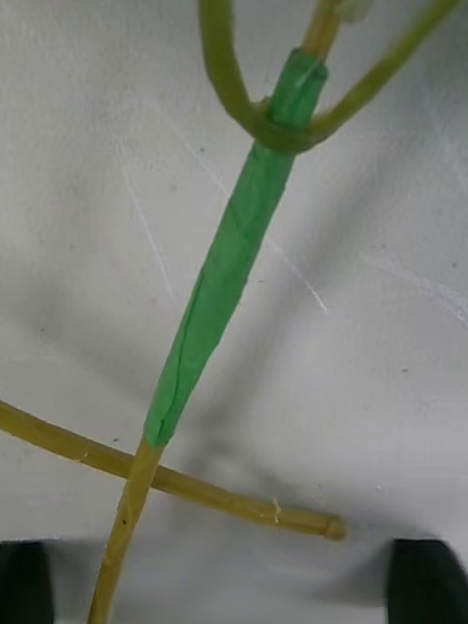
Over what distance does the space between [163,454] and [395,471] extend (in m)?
0.038

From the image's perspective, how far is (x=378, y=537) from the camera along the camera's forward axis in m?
0.100

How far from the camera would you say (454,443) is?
3.56 inches

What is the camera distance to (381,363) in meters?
0.083

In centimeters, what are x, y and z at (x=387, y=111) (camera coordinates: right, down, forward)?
(1.8, -2.4, 6.6)

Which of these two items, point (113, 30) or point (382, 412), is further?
point (382, 412)

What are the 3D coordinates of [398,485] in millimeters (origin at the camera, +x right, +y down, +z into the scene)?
(27, 29, 94)

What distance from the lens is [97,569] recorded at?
10.3 cm

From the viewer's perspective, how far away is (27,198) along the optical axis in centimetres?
7.0

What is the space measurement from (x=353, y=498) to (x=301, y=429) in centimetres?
1.8

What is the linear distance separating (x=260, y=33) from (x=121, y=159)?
2.2cm

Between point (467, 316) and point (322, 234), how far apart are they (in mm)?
25

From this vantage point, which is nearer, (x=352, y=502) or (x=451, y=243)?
(x=451, y=243)

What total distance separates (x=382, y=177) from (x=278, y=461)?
0.048 meters

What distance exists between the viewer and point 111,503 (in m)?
0.095

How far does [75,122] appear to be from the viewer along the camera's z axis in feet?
0.214

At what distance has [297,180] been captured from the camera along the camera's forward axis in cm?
6.9

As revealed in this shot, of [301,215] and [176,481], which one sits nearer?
[301,215]

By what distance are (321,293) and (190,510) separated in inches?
1.81

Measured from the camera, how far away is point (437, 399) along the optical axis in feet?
0.283

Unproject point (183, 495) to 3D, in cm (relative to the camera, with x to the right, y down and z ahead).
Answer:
(-0.9, 3.1, 9.4)
